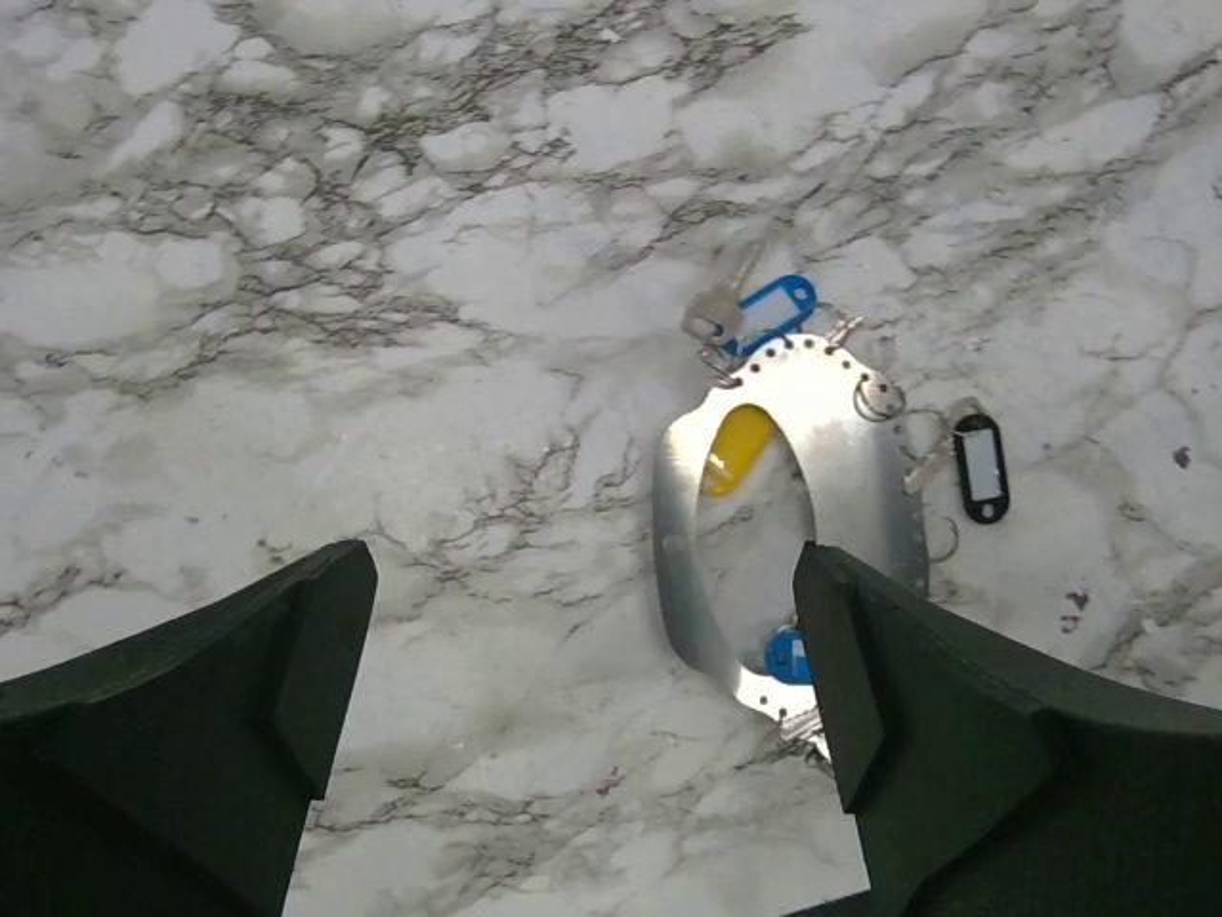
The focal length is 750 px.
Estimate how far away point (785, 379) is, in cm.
32.8
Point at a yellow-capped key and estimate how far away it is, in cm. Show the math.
Location: (749, 428)
Opposite edges: (709, 493), (759, 410)
Size in pixels = √((759 − 709)² + (493 − 410)²) = 97 px
True size ≈ 4.3 cm
Depth = focal length × true size / size in pixels = 750 × 4.3 / 97 = 33.2 cm
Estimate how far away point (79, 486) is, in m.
0.331
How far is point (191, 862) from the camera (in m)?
0.089
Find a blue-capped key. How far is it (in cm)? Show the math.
Location: (787, 663)
Opposite edges: (789, 627), (789, 682)
Size in pixels = 682 − 627 = 55 px
True size ≈ 2.3 cm
Depth = focal length × true size / size in pixels = 750 × 2.3 / 55 = 31.4 cm
